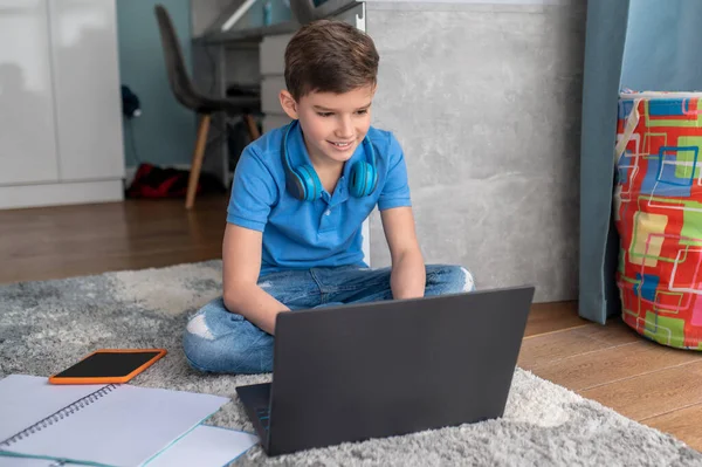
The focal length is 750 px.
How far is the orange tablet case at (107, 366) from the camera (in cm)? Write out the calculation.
Endpoints: (48, 382), (166, 350)
True span ≈ 18.4 cm
Span in pixels = √((166 − 48)² + (382 − 350)²) = 122 px
Depth = focal length × true span ÷ span in pixels = 750 × 18.4 ÷ 122 = 113.1 cm
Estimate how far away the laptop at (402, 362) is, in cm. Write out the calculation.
Endpoints: (235, 388), (523, 340)
True span ≈ 34.4 cm
Span in pixels = √((523 − 235)² + (388 − 340)²) = 292 px
Depth = focal length × true span ÷ span in pixels = 750 × 34.4 ÷ 292 = 88.4 cm
